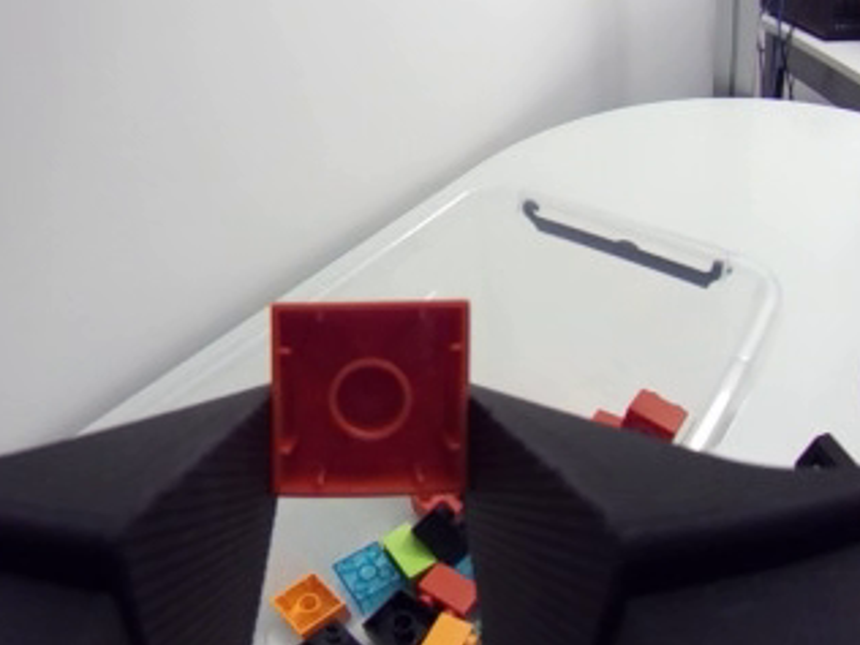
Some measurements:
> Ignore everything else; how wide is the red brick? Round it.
~3 cm
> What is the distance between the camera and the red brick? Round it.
~10 cm
